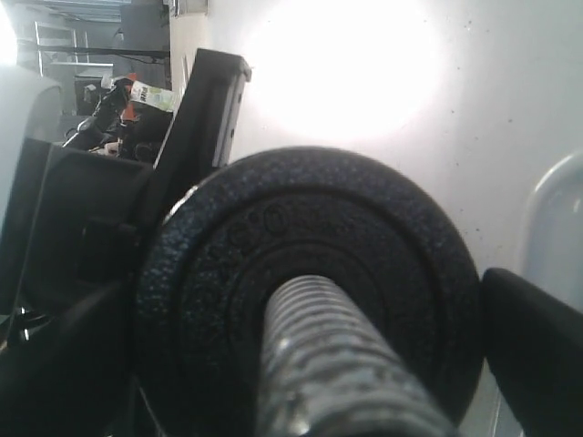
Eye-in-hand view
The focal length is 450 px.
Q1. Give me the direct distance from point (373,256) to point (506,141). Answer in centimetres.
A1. 10 centimetres.

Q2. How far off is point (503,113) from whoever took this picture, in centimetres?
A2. 16 centimetres.

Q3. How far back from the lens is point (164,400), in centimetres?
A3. 9 centimetres.

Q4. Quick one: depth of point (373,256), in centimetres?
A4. 10 centimetres.

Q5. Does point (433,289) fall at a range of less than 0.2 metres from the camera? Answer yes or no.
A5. Yes.

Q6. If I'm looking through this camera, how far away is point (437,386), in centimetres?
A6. 10 centimetres.

